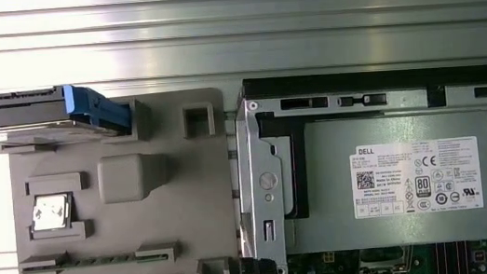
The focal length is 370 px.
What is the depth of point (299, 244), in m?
0.214
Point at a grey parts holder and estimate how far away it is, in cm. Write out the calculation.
Pixel: (152, 265)
Opposite edges: (14, 212), (231, 192)
Size in the image = √((231 - 14)² + (212 - 192)²) = 218 px
Actual size ≈ 21.7 cm
Distance from the camera = focal length × actual size / size in the image = 370 × 21.7 / 218 = 36.8 cm
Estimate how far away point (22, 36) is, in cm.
37.8
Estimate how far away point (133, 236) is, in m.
0.364
